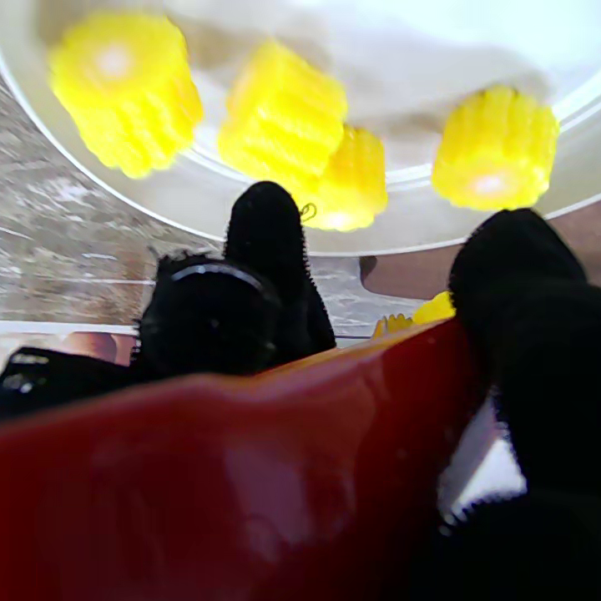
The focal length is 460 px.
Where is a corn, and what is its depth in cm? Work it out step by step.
Pixel: (122, 84)
Edge pixels: (76, 123), (186, 56)
Span in pixels = √((186 − 76)² + (123 − 56)²) = 129 px
True span ≈ 4.1 cm
Depth = focal length × true span ÷ span in pixels = 460 × 4.1 ÷ 129 = 14.6 cm
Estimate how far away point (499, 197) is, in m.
0.190
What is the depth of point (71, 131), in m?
0.168
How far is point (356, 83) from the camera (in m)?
0.183
